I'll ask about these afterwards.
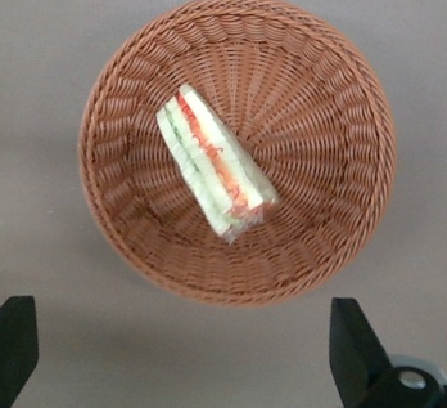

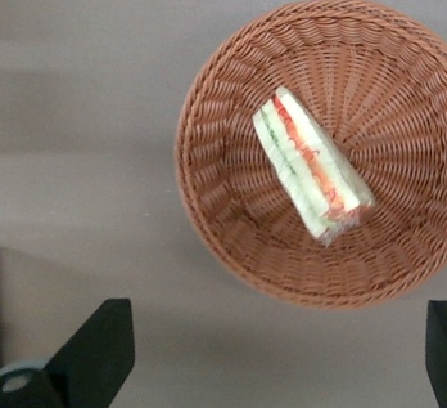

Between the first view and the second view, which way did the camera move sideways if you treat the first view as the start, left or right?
left
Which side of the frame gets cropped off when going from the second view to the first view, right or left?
left
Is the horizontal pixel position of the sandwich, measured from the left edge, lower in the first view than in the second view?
yes
